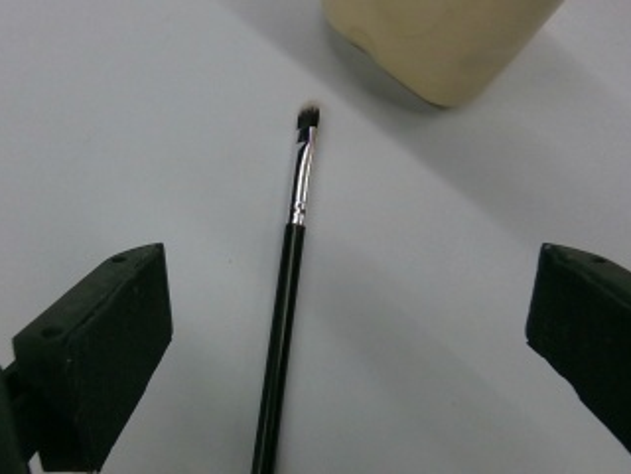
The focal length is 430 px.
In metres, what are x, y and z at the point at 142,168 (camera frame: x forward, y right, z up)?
(0.163, -0.066, 0.026)

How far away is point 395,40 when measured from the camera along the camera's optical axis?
15.9 centimetres

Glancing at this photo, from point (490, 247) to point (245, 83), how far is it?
11.9 centimetres

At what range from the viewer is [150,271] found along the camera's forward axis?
0.087 metres

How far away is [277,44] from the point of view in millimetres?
183

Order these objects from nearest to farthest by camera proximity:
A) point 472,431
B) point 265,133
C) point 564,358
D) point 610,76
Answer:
point 564,358
point 472,431
point 265,133
point 610,76

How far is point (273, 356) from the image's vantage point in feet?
0.488

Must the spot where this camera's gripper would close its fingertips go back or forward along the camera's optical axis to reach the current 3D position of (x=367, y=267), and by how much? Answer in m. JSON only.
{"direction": "forward", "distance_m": 0.049}

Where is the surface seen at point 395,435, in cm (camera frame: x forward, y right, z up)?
(14.8, 2.8, -6.8)

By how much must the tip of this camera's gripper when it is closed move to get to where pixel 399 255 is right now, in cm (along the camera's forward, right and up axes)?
(5.2, 2.4, -0.1)

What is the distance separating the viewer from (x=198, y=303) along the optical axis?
152mm

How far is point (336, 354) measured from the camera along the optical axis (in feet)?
0.500

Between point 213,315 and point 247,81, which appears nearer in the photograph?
point 213,315

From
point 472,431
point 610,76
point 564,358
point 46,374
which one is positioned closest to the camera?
point 46,374

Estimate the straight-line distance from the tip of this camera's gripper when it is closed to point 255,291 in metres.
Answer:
0.054

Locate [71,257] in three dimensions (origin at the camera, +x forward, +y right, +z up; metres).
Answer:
(0.152, -0.087, -0.007)

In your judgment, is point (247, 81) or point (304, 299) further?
point (247, 81)

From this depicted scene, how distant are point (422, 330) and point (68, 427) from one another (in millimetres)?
122

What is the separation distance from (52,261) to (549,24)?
23.6 centimetres

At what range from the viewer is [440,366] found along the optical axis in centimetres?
15.5

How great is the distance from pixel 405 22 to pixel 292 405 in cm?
13.8

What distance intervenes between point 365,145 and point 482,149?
1.95 inches

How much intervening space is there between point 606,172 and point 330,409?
0.497 ft

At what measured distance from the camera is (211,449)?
0.462 ft

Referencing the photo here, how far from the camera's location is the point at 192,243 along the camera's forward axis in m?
0.157

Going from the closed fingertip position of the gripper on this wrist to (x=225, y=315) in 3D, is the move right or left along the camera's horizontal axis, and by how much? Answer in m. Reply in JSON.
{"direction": "left", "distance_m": 0.039}

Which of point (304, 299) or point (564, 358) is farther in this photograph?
point (304, 299)
